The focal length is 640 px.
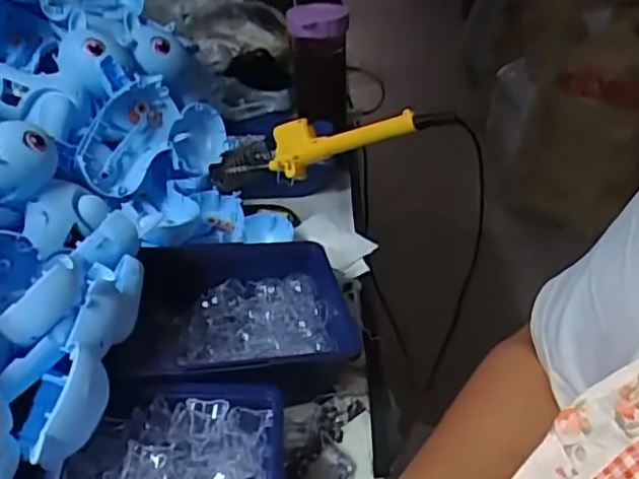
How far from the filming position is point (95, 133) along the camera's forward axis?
0.58 m

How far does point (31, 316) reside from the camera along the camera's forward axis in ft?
1.17

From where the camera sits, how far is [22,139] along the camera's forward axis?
50.2 centimetres

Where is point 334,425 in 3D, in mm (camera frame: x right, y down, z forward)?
(10, 132, 453)

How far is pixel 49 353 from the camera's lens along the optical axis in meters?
0.36

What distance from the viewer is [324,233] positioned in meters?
0.64

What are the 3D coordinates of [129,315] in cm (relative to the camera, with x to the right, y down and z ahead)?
(-12.0, 4.8, 40.5)

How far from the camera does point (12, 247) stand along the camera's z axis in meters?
0.43

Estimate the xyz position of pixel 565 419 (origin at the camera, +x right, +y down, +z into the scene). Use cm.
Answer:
(9.0, 6.6, 23.4)

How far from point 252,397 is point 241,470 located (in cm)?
4.6

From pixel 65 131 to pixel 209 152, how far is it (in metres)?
0.14

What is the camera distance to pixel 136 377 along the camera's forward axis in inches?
15.53

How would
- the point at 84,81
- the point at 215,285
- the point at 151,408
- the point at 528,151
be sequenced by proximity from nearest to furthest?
the point at 151,408 → the point at 215,285 → the point at 84,81 → the point at 528,151

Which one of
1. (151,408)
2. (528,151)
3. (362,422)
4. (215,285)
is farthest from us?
(528,151)

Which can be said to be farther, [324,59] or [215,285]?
[324,59]

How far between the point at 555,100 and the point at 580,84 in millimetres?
72

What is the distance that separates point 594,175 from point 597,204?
0.236 ft

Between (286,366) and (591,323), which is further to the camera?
(286,366)

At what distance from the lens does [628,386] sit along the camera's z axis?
225 millimetres

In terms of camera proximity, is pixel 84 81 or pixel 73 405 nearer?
pixel 73 405

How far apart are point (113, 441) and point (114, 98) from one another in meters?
0.33

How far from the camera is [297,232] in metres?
0.63

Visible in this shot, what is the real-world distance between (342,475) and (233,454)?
76mm
